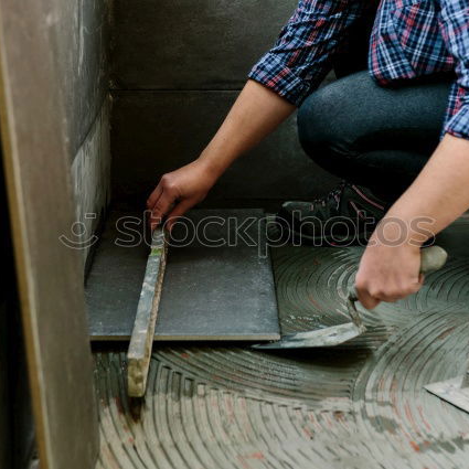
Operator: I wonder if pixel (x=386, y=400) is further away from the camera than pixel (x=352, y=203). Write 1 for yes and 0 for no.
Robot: 0
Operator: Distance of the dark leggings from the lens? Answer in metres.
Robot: 2.02 m
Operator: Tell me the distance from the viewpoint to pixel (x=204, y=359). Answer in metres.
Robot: 1.88 m
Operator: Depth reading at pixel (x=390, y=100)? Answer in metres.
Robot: 2.01 m
